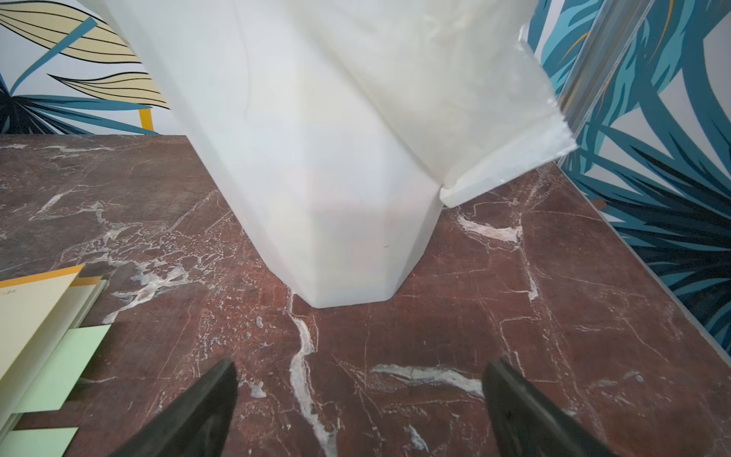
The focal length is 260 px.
My fingers vs the pale green paper sticky note at column 64, row 362: how far apart, left to right?
A: 212 millimetres right
B: 212 millimetres left
Answer:
B: 212 millimetres left
How much further along its pointing direction must the tool tip go to reach the level of the pale green paper sticky note at column 64, row 362?
A: 58 millimetres
B: 104 millimetres
C: 186 millimetres
D: 333 millimetres
Answer:
A: 58 millimetres
